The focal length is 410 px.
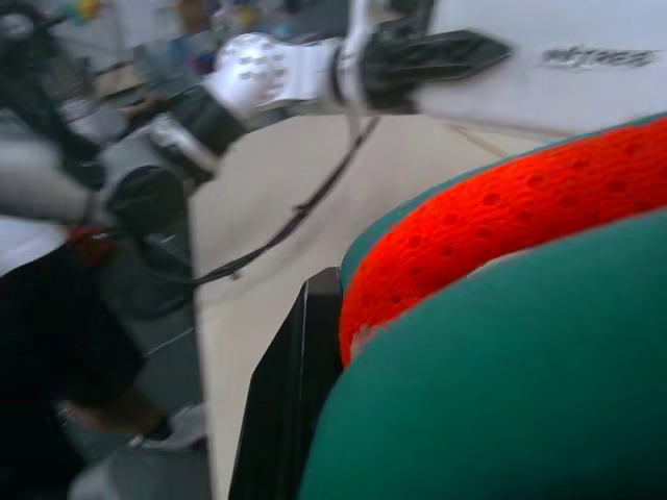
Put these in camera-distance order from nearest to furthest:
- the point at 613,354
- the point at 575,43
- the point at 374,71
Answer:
the point at 613,354 → the point at 575,43 → the point at 374,71

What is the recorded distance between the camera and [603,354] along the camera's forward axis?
4.5 centimetres

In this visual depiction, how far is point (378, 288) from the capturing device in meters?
0.063

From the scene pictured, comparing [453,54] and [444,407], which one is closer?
[444,407]

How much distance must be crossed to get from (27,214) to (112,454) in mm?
269

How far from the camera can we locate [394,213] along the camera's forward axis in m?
0.072

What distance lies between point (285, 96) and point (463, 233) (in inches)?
11.00

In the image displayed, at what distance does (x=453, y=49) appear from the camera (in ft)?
0.719

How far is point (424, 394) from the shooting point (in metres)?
0.050

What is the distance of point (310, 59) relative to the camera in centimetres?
29.7

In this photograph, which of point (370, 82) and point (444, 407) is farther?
point (370, 82)

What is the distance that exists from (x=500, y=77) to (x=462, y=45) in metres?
0.028

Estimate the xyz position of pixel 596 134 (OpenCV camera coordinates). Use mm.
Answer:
(40, -17, 61)

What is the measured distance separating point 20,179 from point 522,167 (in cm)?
34.3

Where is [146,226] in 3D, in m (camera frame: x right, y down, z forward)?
(-0.145, -0.018, 0.326)

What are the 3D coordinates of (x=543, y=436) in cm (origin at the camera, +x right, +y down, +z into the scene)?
(2.4, 2.1, 4.5)

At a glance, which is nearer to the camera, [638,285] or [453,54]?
[638,285]

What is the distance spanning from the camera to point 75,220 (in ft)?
1.040

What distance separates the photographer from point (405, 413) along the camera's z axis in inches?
1.96

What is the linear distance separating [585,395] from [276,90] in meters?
0.306

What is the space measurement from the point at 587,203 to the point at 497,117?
0.176 metres

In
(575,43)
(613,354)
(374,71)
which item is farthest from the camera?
(374,71)

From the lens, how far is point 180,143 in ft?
1.021
